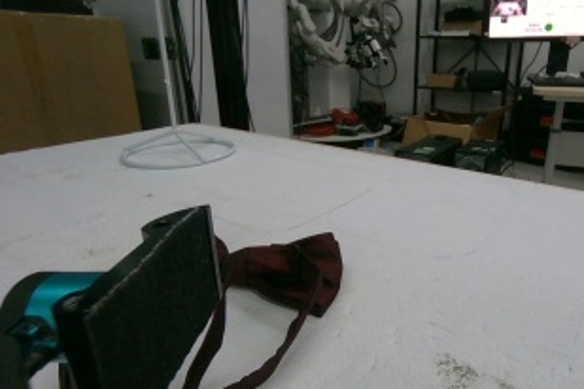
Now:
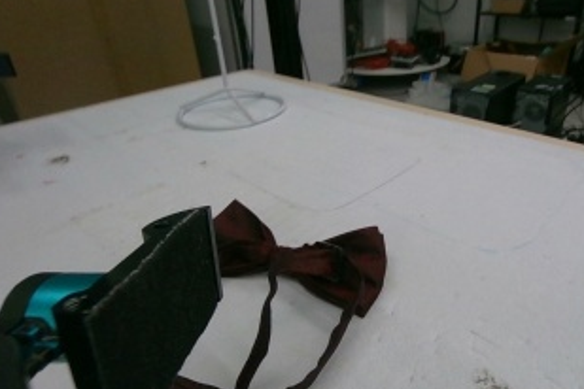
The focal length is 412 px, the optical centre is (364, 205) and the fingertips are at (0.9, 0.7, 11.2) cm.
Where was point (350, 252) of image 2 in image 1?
[306, 253]
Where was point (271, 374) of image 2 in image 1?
[224, 372]
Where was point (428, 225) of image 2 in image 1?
[381, 239]
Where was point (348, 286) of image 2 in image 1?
[305, 285]
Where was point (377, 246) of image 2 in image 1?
[332, 252]
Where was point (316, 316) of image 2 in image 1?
[272, 319]
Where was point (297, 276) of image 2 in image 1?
[252, 283]
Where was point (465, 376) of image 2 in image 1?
[427, 360]
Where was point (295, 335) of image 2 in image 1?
[250, 336]
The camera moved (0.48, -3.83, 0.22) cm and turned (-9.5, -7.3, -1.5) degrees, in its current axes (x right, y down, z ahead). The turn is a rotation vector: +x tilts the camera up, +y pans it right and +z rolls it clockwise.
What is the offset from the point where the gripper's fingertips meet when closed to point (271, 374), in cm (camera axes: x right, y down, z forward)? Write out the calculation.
In image 1: (224, 372)
Lens distortion: small
Corrected for the turn = (224, 372) rotated by (9.5, 7.3, 1.5) degrees = (283, 290)
Shift in y = 290 − 374 = -84 px
Pixels from centre = 290 − 205 = 85 px
Depth = (focal length × move down − pixels from centre × move ahead) / shift = (412 × (-3.83) − 85 × 0.22) / (-84) = (-1577.96 − 18.7) / (-84) = -1596.66 / (-84) = 19.0 cm
Right of the camera = (x − centre x) × depth / focal length = (271 − 364) × 19.0 / 412 = -4.3 cm
Down from the camera = (y − centre y) × depth / focal length = (374 − 205) × 19.0 / 412 = 7.8 cm
Offset = (right, down, depth) − fingertips = (-4.3, 7.8, 19.0) − (0.9, 0.7, 11.2) = (-5.2, 7.1, 7.8) cm
Between the fingers? no
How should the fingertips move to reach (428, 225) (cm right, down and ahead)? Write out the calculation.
In image 1: (381, 239)
Lens distortion: small
Corrected for the turn = (381, 239) rotated by (9.5, 7.3, 1.5) degrees = (434, 172)
Shift in y = 172 − 225 = -53 px
Pixels from centre = 172 − 205 = -33 px
Depth = (focal length × move down − pixels from centre × move ahead) / shift = (412 × (-3.83) − (-33) × 0.22) / (-53) = (-1577.96 − (-7.26)) / (-53) = -1570.7 / (-53) = 29.6 cm
Right of the camera = (x − centre x) × depth / focal length = (428 − 364) × 29.6 / 412 = 4.6 cm
Down from the camera = (y − centre y) × depth / focal length = (225 − 205) × 29.6 / 412 = 1.4 cm
Offset = (right, down, depth) − fingertips = (4.6, 1.4, 29.6) − (0.9, 0.7, 11.2) = (3.7, 0.7, 18.4) cm
Between the fingers? no
